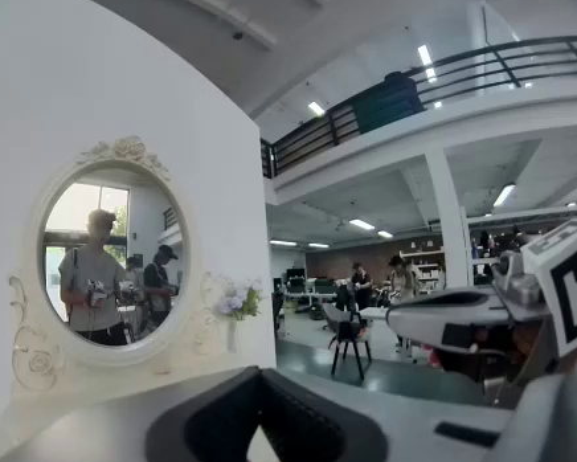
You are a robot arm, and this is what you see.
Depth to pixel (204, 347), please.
58.6 cm.
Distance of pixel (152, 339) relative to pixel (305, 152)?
351.2 cm.
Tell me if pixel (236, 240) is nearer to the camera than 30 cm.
Nope.
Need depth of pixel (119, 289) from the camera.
45.5 cm.
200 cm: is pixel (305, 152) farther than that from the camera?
Yep.
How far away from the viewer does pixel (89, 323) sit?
35.4 cm.
